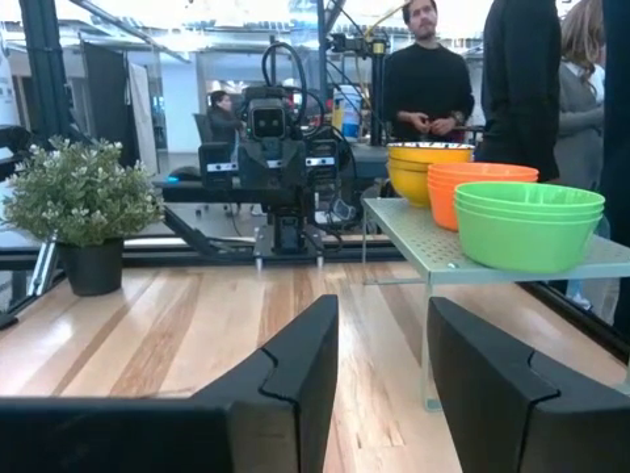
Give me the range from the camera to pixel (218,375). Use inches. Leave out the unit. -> 17.4
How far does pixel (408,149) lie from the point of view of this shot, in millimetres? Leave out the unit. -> 539
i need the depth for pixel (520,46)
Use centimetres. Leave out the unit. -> 123.3
